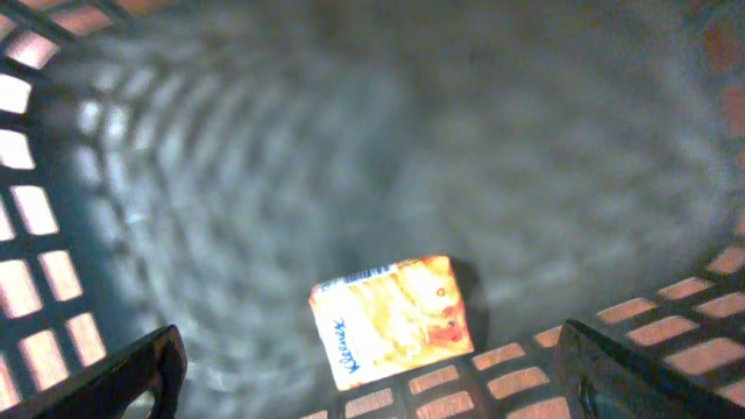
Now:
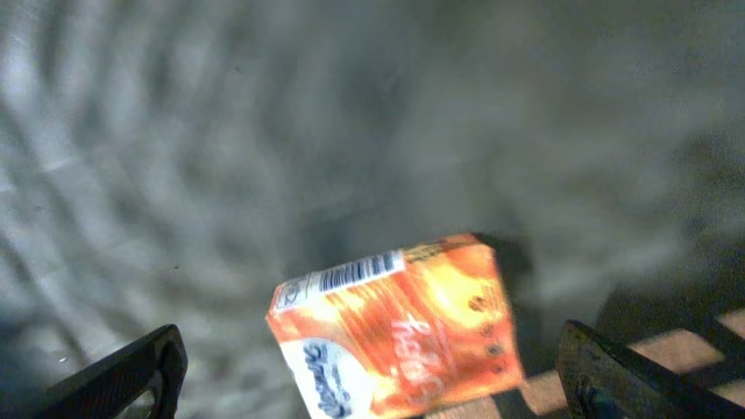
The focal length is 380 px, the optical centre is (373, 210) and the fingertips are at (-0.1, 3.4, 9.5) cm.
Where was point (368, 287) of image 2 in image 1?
[375, 281]
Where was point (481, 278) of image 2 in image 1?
[443, 276]
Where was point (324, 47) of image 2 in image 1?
[353, 137]
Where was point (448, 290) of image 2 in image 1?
[423, 284]
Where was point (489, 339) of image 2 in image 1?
[448, 315]
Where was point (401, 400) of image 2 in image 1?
[393, 357]
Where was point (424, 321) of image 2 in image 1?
[408, 303]
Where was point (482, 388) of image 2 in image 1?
[445, 350]
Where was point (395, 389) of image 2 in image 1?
[389, 348]
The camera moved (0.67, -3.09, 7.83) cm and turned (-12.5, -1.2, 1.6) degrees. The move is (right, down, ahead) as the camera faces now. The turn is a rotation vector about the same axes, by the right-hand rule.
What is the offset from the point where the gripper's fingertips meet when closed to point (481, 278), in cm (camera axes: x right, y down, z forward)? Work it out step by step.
In image 1: (443, 276)
Lens distortion: small
Without the rotation = (443, 276) rotated by (12.5, 1.2, -1.6) degrees = (451, 190)
Shift in y = 190 - 278 = -88 px
Pixels from centre = 190 - 210 = -20 px
Depth = (focal length × move down - pixels from centre × move ahead) / shift = (380 × (-3.09) - (-20) × 7.83) / (-88) = (-1174.2 - (-156.6)) / (-88) = -1017.6 / (-88) = 11.6 cm
Right of the camera = (x - centre x) × depth / focal length = (481 - 373) × 11.6 / 380 = 3.3 cm
Down from the camera = (y - centre y) × depth / focal length = (278 - 210) × 11.6 / 380 = 2.1 cm
From the fingertips = (right, down, depth) - fingertips = (3.3, 2.1, 11.6) - (-0.1, 3.4, 9.5) = (3.4, -1.3, 2.1) cm
Between the fingers? no
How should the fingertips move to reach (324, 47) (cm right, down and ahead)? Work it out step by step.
In image 1: (353, 137)
Lens distortion: small
Without the rotation = (353, 137) rotated by (12.5, 1.2, -1.6) degrees = (357, 46)
Shift in x = 357 - 324 = 33 px
Pixels from centre = 357 - 373 = -16 px
Depth = (focal length × move right - pixels from centre × move ahead) / shift = (380 × 0.67 - (-16) × 7.83) / 33 = (254.6 - (-125.28)) / 33 = 379.88 / 33 = 11.5 cm
Right of the camera = (x - centre x) × depth / focal length = (324 - 373) × 11.5 / 380 = -1.5 cm
Down from the camera = (y - centre y) × depth / focal length = (47 - 210) × 11.5 / 380 = -4.9 cm
From the fingertips = (right, down, depth) - fingertips = (-1.5, -4.9, 11.5) - (-0.1, 3.4, 9.5) = (-1.4, -8.3, 2.0) cm
Between the fingers? no
